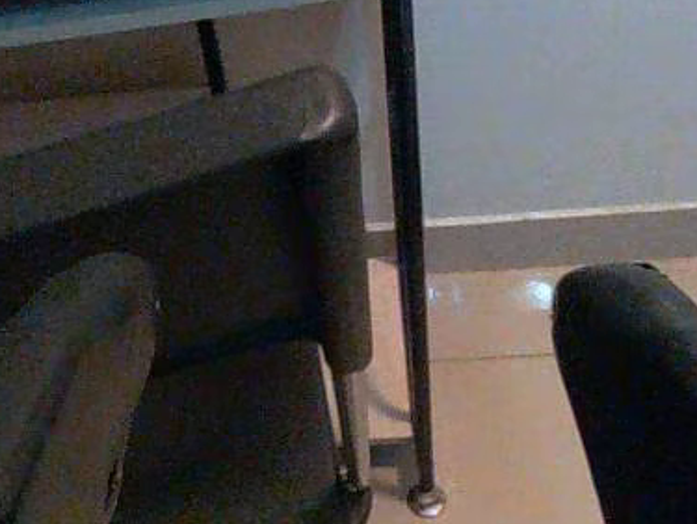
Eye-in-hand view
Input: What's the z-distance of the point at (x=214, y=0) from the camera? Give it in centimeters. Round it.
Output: 49 centimeters.
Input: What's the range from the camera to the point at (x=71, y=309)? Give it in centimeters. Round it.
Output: 8 centimeters.
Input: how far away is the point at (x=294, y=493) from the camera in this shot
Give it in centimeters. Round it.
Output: 47 centimeters.
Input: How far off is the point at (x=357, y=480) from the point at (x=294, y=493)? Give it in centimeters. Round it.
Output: 4 centimeters.
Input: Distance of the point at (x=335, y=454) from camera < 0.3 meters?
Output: Nope.
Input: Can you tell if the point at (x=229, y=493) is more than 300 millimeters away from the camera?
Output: Yep.
